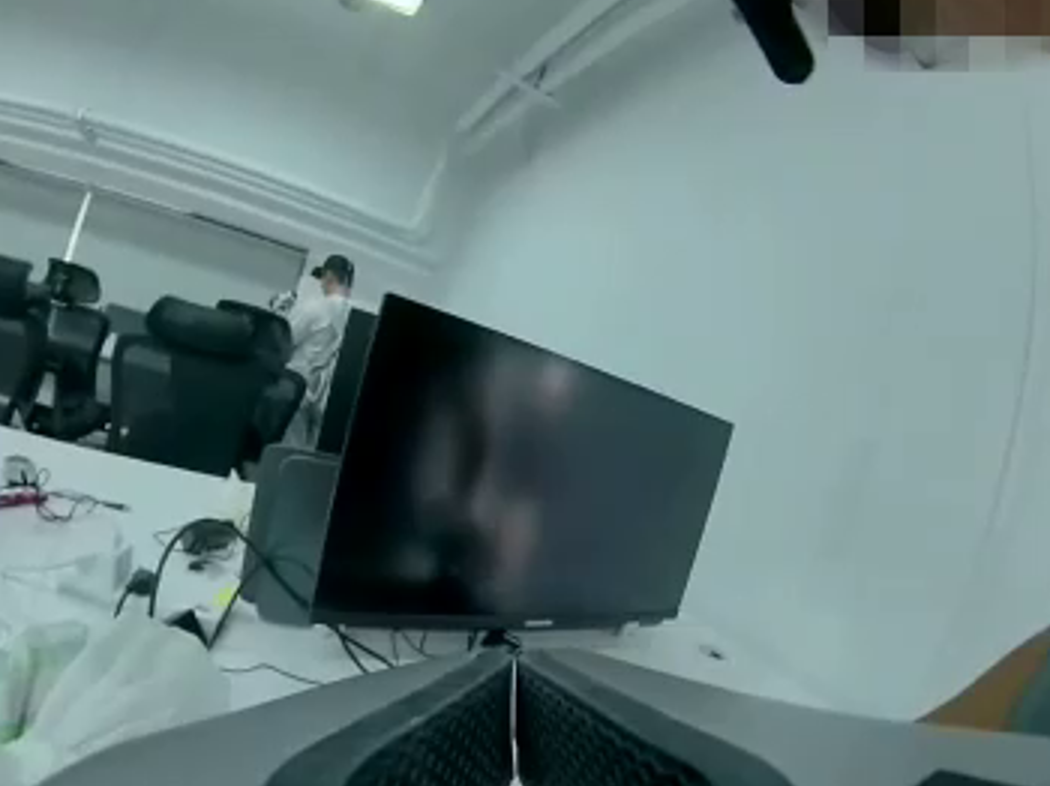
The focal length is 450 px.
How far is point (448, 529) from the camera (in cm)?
51.1
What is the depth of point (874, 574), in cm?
74.7
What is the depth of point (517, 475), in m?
0.54
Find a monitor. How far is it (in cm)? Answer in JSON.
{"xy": [511, 487], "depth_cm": 53.8}
